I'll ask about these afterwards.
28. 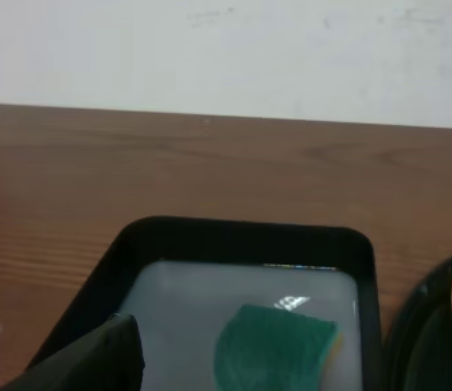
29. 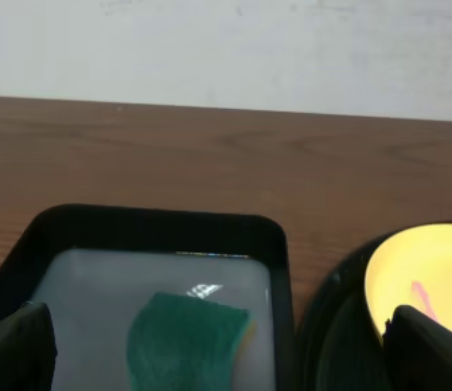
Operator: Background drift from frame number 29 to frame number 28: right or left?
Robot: right
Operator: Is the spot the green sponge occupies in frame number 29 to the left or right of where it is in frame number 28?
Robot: left
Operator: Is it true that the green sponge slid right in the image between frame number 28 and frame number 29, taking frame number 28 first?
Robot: no
